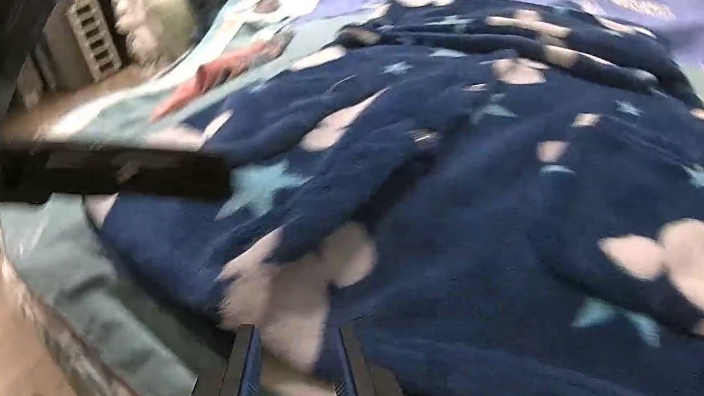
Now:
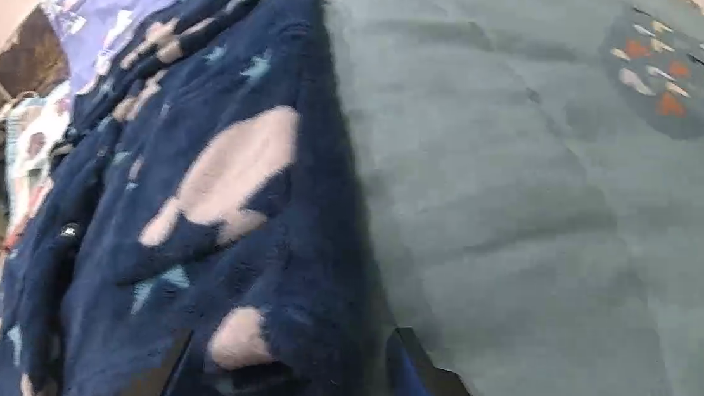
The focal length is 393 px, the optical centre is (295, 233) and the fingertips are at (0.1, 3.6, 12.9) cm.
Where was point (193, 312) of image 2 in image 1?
[661, 379]
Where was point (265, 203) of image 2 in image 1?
out of view
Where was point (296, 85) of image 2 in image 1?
out of view
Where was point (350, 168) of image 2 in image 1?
out of view
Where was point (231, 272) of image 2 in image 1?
[703, 367]
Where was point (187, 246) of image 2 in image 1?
[670, 308]
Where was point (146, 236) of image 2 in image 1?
[613, 254]
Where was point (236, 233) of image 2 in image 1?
out of view
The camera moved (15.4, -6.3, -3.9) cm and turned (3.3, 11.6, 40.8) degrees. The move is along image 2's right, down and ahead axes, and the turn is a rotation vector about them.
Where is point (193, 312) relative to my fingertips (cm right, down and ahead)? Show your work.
In image 1: (661, 379)
Lens distortion: too large to triangulate
Estimated depth ≈ 13.6 cm
Right of the camera ≈ -3.6 cm
Down from the camera ≈ 2.9 cm
Offset = (right, down, depth) − fingertips = (-3.6, 2.9, 13.6) − (0.1, 3.6, 12.9) = (-3.7, -0.7, 0.7) cm
Is that point where the fingertips would close? maybe
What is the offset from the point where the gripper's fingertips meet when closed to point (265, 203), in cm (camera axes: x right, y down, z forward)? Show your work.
In image 1: out of view, so can't triangulate
Estimated depth ≈ 13.8 cm
Right of the camera = (x − centre x) × depth ÷ focal length = (265 − 295) × 13.8 ÷ 393 = -1.1 cm
Down from the camera = (y − centre y) × depth ÷ focal length = (203 − 233) × 13.8 ÷ 393 = -1.1 cm
Offset = (right, down, depth) − fingertips = (-1.1, -1.1, 13.8) − (0.1, 3.6, 12.9) = (-1.2, -4.7, 0.9) cm
Is that point where the fingertips would close? no
